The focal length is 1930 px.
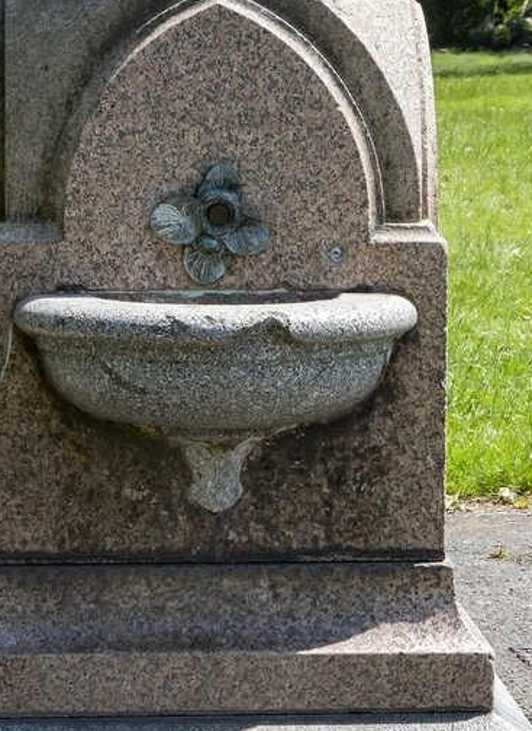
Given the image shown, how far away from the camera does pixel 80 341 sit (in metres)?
3.47

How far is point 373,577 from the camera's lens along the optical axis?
381 cm

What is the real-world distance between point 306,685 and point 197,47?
1.24 m

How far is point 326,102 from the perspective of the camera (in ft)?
11.9

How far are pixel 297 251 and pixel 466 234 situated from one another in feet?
29.1

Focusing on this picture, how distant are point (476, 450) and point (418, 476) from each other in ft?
12.3

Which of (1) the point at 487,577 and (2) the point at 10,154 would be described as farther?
(1) the point at 487,577

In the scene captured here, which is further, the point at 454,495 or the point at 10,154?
the point at 454,495

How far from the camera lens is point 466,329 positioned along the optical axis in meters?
9.57

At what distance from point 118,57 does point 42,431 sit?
734 millimetres

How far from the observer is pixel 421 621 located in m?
3.80

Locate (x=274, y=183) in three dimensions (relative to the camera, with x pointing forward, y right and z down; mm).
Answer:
(3638, 16, -343)

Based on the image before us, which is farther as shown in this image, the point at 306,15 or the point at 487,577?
the point at 487,577

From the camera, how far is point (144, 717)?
3736 mm

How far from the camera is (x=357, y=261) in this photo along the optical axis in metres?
3.68

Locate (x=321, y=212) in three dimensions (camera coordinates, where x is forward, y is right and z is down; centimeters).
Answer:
(366, 10, -29)

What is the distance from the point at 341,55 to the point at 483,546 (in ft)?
10.6

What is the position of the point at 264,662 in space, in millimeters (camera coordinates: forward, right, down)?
(3732, -3, 574)

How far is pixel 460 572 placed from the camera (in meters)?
6.31

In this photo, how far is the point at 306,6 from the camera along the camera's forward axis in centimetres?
365

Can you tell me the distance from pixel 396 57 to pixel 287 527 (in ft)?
3.08
